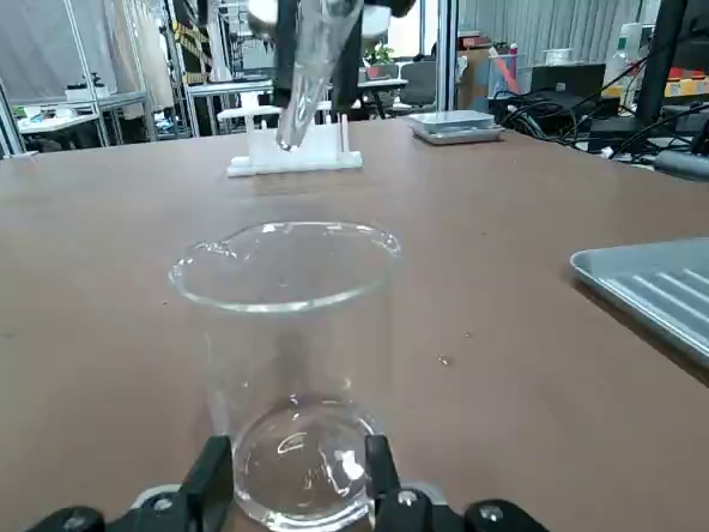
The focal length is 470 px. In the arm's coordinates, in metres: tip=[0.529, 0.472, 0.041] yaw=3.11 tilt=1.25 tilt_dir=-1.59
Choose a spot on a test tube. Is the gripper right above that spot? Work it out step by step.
Test tube: at (308, 74)
Where the gripper would land: (310, 519)
Error right in the image ≈ 0.004 m
Error up in the image ≈ 0.220 m
Image right, in the arm's axes = (cos(yaw), sin(yaw)) = (cos(3.11), sin(3.11)) = (-1.000, 0.032)
Image up, in the arm's axes = (-sin(yaw), cos(yaw)) = (-0.032, -1.000)
Move = error right × image right + error up × image up = 0.004 × (-1.000, 0.032) + 0.220 × (-0.032, -1.000) = (-0.011, -0.220) m
Goal = tip + move = (0.529, 0.472) + (-0.011, -0.220) = (0.518, 0.252) m
Distance to move = √((-0.011)² + (-0.220)²) = 0.220 m
Lined up (within 0.02 m)? 0.220 ≥ 0.02, so no
